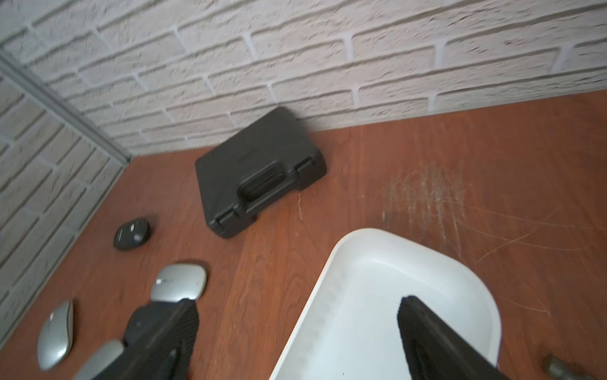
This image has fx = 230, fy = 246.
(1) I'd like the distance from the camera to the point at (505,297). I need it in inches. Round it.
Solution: Somewhere near 10 inches.
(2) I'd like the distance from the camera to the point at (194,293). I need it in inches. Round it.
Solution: Somewhere near 15 inches.
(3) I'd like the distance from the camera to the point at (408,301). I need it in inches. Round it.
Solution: Somewhere near 4 inches.
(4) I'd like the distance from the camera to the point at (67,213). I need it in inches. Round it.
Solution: Somewhere near 25 inches.
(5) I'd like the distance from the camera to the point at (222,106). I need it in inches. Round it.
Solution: Somewhere near 22 inches.
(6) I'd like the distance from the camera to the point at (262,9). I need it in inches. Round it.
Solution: Somewhere near 15 inches.
